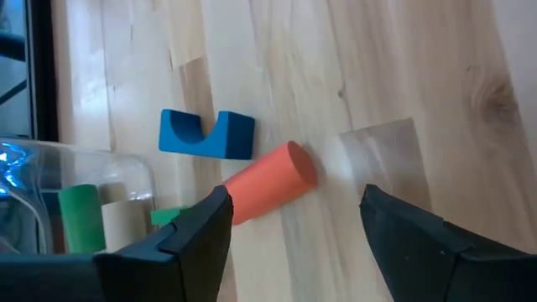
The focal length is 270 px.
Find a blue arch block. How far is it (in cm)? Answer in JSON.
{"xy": [228, 143], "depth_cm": 16.8}
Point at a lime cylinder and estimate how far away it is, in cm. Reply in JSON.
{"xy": [79, 196], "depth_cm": 23.8}
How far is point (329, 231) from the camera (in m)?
0.163
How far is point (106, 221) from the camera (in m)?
0.213
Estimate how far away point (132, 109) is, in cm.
25.4
